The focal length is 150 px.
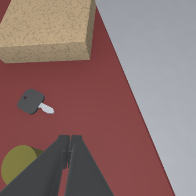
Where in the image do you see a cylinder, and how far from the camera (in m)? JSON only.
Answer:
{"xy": [18, 161], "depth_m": 0.107}

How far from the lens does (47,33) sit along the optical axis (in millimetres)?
166

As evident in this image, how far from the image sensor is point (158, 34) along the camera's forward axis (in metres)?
1.091

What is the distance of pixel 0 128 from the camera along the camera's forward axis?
15.6 centimetres

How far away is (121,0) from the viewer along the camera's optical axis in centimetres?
130.3

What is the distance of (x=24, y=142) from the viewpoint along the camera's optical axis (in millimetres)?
147

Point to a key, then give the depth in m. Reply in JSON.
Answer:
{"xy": [33, 102], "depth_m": 0.162}

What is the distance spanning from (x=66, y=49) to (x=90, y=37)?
1.37 inches

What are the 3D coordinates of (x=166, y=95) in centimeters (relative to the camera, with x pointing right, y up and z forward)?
(38.0, 1.2, 89.2)

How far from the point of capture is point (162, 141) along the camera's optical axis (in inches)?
31.18

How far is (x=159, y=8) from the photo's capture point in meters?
1.202

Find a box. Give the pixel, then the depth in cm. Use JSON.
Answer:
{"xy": [47, 27], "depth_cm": 17.1}

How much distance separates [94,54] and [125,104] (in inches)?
2.86

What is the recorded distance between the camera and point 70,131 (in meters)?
0.147

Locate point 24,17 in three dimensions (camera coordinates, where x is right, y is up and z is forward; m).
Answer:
(-0.092, 0.100, 0.185)
